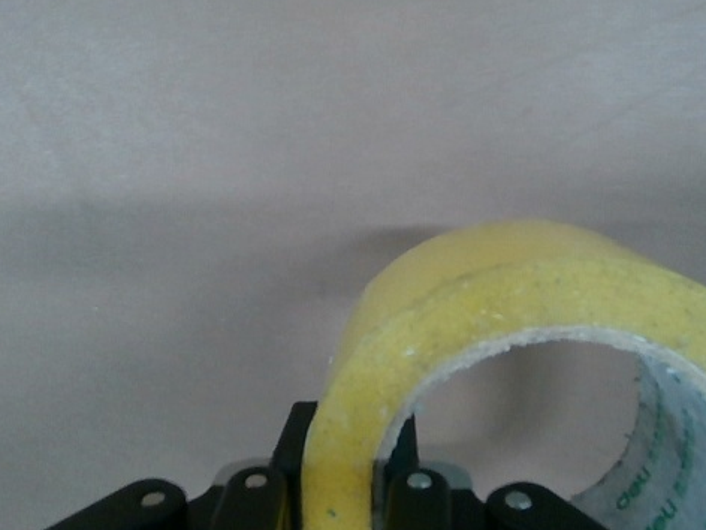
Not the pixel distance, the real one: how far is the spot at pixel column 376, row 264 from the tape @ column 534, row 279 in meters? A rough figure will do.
~0.12 m
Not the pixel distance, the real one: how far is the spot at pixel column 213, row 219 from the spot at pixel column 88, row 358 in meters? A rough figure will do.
~0.08 m
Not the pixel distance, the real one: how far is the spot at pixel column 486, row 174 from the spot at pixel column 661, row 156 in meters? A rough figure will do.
~0.07 m
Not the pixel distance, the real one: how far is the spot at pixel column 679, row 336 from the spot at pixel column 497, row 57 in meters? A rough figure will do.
~0.14 m
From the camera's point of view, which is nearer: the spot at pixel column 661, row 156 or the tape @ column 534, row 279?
The tape @ column 534, row 279
